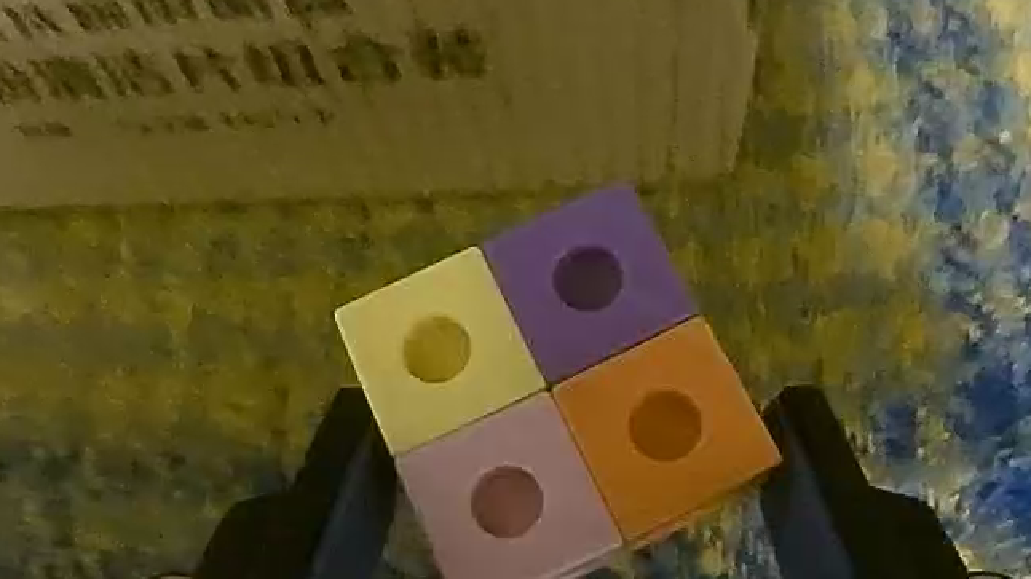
> Looking at this photo, what's the depth of the four-colour cube block near 556,399 (inches)?
4.2 inches.
> Looking at this photo, what's the depth of the pastel cube block near 501,493 (inches)?
4.1 inches.
> What's the as-the-crow-flies distance from the four-colour cube block near 556,399 to the pastel cube block near 501,493 (inches)?
0.5 inches.
> Please work out how wide the four-colour cube block near 556,399 is. Use inches.
1.5 inches.
